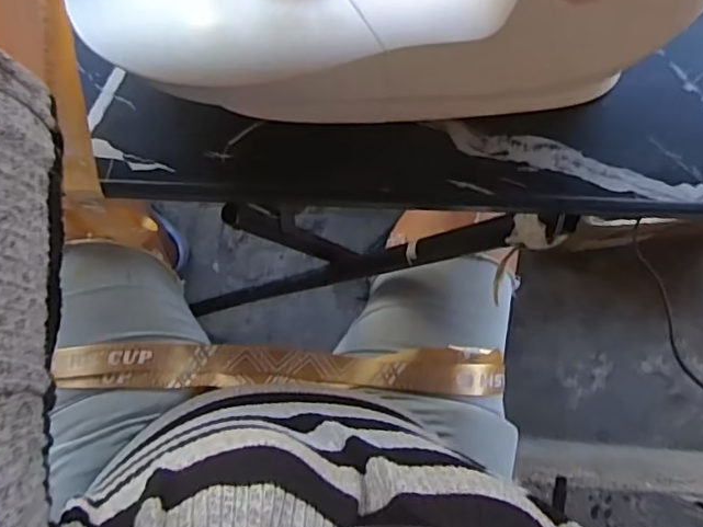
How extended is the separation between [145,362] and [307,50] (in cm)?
36.2

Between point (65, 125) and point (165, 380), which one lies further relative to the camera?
point (165, 380)

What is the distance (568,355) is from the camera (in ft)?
3.548

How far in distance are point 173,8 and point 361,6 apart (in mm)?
99

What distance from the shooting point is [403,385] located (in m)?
0.595

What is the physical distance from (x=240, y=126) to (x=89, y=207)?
0.117 metres

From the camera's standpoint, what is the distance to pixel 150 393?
55.9 cm

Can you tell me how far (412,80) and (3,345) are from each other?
0.274 metres

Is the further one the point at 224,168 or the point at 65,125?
the point at 224,168

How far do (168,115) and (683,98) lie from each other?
0.339 m

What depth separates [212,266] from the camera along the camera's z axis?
1.100 metres

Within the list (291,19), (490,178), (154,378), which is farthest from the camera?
(154,378)

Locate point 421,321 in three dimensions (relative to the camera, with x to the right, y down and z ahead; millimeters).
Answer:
(69, 57, 602)

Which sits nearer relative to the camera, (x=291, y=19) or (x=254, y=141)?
(x=291, y=19)

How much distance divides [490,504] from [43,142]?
0.245 m

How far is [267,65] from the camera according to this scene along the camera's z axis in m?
0.324

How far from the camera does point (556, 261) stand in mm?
1078

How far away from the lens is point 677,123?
404 mm

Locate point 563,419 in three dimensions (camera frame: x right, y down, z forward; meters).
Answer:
(0.367, 0.271, 1.073)

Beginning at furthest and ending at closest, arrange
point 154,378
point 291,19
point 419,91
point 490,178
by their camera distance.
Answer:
point 154,378 > point 490,178 > point 419,91 > point 291,19

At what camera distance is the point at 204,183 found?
40.3 centimetres

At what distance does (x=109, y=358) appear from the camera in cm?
55.3

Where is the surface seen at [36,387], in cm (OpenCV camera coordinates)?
(-7.6, 3.0, 14.6)
